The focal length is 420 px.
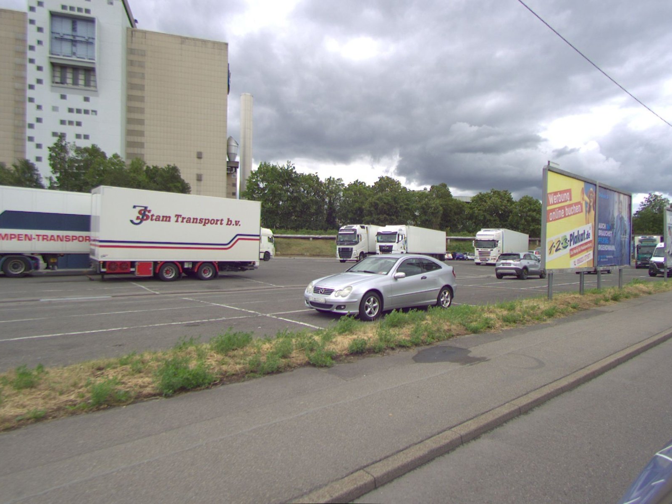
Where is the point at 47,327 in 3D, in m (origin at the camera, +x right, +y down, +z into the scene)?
(-5.28, 1.33, 7.62)

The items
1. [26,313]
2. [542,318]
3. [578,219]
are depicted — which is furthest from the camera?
[578,219]

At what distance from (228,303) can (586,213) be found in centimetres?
1098

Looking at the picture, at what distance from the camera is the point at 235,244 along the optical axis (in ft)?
69.6

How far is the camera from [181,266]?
21.8 meters

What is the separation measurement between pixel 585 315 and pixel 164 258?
16.6 metres

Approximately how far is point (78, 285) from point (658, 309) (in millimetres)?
19626

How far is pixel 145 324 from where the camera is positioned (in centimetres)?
805

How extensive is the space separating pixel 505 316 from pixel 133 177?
75.0 m

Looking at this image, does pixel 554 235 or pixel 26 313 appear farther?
pixel 554 235

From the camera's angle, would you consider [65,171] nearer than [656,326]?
No

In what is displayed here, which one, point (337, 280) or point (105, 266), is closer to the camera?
point (337, 280)

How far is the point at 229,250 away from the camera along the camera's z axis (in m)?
21.1

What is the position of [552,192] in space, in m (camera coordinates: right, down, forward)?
(5.73, -1.52, 11.08)

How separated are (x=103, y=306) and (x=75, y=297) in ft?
11.6

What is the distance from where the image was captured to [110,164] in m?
75.1

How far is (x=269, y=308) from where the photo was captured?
10355 mm

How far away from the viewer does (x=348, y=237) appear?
44489 millimetres

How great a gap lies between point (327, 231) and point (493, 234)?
39.2 metres

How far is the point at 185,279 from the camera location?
20.6 metres

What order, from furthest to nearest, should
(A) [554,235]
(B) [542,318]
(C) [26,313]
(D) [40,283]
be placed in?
(D) [40,283] > (A) [554,235] > (C) [26,313] > (B) [542,318]

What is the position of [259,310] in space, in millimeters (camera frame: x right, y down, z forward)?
(-1876, 1377, 10233)

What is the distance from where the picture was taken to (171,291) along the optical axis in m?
16.1
